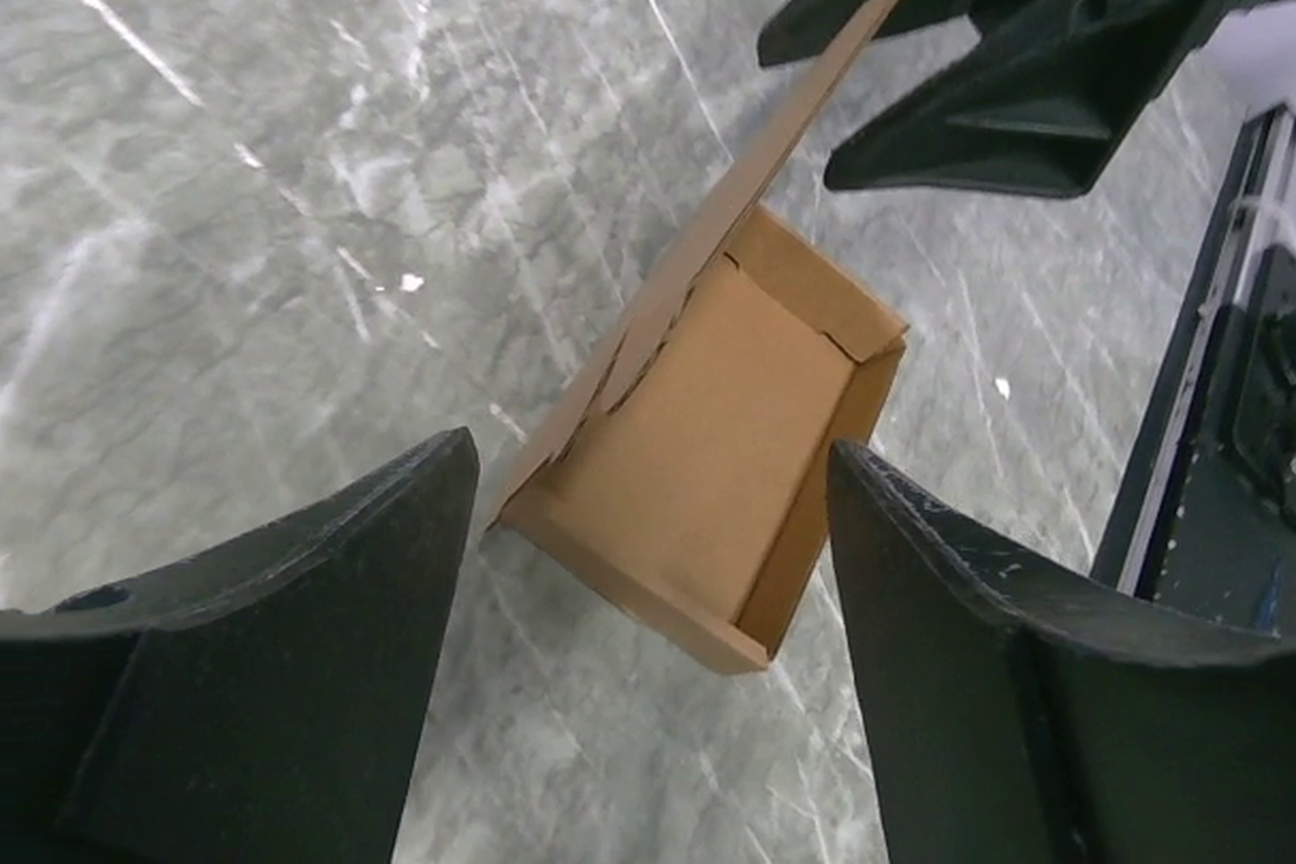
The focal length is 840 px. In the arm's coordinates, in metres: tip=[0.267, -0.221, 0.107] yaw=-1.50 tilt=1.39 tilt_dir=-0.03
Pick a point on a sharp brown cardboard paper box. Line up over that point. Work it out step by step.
Sharp brown cardboard paper box: at (671, 481)
Spot straight below the gripper: (499, 568)
Gap right in the image ≈ 0.050 m
Gap up in the image ≈ 0.034 m
Image right, in the arm's axes = (cos(yaw), sin(yaw)) = (cos(-1.50), sin(-1.50)) = (0.071, -0.997)
Image up, in the arm's axes = (-sin(yaw), cos(yaw)) = (0.997, 0.071)
Move = gap right × image right + gap up × image up = 0.050 × (0.071, -0.997) + 0.034 × (0.997, 0.071) = (0.037, -0.047) m
Target = tip + move = (0.267, -0.221) + (0.037, -0.047) = (0.304, -0.268) m
Distance to move = √(0.037² + (-0.047)²) = 0.060 m
Lined up to begin with (within 0.02 m)? 0.060 ≥ 0.02, so no
